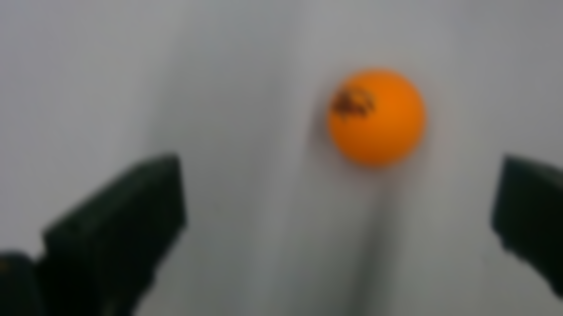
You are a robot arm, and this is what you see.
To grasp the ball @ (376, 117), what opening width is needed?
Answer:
~3.8 centimeters
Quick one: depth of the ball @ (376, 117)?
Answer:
~11.8 centimeters
